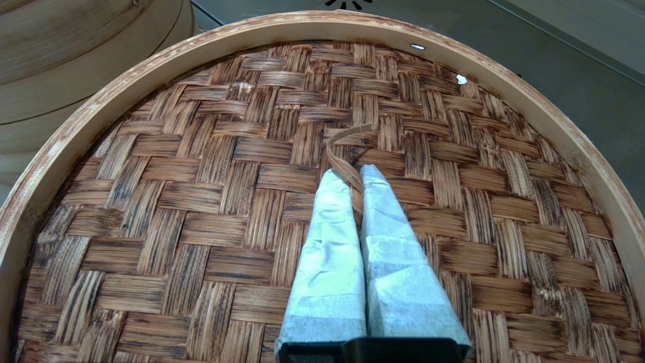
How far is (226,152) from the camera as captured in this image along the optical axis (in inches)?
6.10

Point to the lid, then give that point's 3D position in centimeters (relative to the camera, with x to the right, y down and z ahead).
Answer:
(201, 201), at (-5.4, 0.8, 14.4)

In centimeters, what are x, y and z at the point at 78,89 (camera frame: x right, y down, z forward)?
(-16.8, -6.4, 22.1)

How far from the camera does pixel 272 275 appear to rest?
13.2cm

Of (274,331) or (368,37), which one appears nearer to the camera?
(274,331)

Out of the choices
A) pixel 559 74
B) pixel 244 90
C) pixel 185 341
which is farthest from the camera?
pixel 559 74

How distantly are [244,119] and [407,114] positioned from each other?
0.09m

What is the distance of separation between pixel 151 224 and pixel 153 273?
2.1 centimetres

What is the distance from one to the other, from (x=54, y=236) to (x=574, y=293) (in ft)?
0.72

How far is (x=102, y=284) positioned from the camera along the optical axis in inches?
5.05

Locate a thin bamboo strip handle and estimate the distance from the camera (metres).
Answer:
[332, 156], 0.144 metres

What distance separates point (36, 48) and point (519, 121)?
277 millimetres

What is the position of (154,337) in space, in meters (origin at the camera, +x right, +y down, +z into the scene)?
(-0.064, 0.058, 0.121)

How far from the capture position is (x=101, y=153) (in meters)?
0.15

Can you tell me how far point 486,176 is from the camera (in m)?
0.16

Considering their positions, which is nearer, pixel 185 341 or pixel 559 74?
pixel 185 341

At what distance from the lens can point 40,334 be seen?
12.1 centimetres

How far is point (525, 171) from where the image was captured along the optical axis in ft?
0.53

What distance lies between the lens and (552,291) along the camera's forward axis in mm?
135
